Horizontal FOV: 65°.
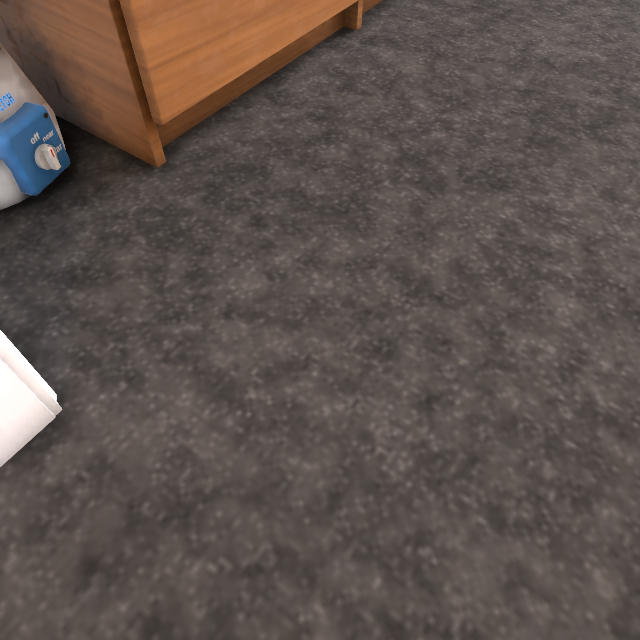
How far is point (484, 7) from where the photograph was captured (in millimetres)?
1041

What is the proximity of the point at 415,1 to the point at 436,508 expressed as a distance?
104.4 cm

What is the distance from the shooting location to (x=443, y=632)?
38.3 centimetres

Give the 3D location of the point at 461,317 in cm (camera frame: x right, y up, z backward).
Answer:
(15.9, 0.3, -56.2)

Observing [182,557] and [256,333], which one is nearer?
[182,557]

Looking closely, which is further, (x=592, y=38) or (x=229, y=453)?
(x=592, y=38)

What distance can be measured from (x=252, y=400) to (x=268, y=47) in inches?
21.78

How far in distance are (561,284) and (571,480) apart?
0.791ft

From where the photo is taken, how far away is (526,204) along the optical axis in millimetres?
677

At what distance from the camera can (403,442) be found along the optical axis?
0.474 m

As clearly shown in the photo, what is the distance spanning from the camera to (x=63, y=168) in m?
0.682

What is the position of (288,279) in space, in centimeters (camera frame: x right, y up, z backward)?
(-3.7, 4.8, -59.2)

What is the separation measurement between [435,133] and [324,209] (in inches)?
9.72

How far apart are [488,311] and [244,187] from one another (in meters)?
0.364

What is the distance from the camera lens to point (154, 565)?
1.339 ft

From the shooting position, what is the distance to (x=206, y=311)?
1.845ft

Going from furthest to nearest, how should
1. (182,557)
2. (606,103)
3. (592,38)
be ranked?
(592,38) > (606,103) > (182,557)

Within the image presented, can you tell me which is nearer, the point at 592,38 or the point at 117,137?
the point at 117,137

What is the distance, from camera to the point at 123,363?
0.521 meters

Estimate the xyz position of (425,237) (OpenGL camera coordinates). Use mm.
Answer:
(135, 105, -637)

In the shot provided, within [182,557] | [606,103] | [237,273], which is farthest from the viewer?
[606,103]

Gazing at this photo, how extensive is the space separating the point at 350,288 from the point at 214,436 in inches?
9.02

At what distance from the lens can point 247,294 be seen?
22.74 inches
